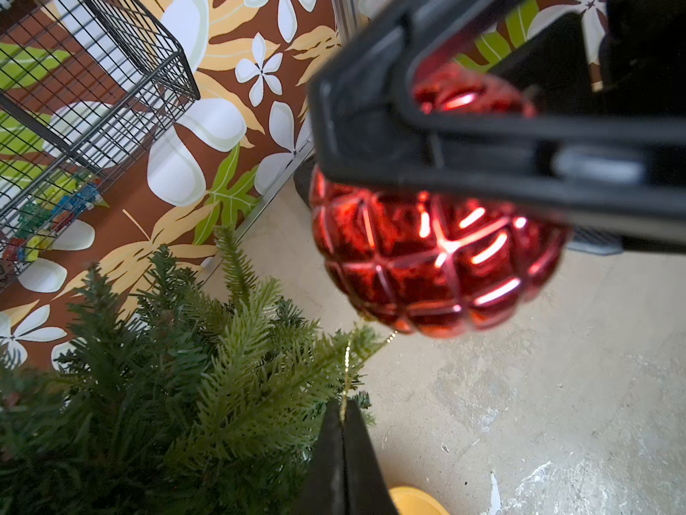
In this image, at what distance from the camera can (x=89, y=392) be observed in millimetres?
131

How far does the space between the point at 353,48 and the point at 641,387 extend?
473 millimetres

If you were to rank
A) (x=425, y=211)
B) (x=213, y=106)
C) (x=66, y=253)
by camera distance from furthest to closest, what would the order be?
(x=213, y=106)
(x=66, y=253)
(x=425, y=211)

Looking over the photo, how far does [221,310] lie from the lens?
226 millimetres

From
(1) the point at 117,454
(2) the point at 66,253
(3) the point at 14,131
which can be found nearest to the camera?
(1) the point at 117,454

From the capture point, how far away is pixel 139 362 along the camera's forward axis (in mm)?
149

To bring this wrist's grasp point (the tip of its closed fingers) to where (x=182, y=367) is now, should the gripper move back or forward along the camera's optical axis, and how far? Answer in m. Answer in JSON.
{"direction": "forward", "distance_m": 0.049}

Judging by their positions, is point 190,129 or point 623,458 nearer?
point 623,458

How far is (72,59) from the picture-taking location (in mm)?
305

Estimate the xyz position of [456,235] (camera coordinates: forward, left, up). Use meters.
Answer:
(0.046, -0.018, 0.003)

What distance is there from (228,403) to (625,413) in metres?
0.423

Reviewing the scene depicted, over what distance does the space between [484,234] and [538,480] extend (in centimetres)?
40.6

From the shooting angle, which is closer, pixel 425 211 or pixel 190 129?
pixel 425 211

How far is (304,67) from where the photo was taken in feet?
1.805

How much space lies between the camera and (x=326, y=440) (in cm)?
7.5

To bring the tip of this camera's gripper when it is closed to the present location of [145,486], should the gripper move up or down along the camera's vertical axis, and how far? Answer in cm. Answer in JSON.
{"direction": "down", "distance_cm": 5.3}

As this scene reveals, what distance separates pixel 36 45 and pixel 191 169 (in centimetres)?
20.1

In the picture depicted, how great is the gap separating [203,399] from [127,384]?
0.128 feet

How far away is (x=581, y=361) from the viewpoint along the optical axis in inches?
13.80

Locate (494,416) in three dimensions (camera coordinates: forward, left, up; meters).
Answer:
(0.350, -0.183, -0.179)

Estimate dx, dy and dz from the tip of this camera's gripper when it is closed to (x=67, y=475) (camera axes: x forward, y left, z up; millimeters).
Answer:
(16, 106, -29)

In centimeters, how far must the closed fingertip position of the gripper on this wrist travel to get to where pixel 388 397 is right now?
32.1

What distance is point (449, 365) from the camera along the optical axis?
1.256ft

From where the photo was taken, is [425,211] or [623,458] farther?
[623,458]

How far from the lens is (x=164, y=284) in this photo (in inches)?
8.10

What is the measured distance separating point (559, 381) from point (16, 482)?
1.486 feet

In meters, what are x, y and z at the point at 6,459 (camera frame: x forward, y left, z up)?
(0.098, 0.115, -0.065)
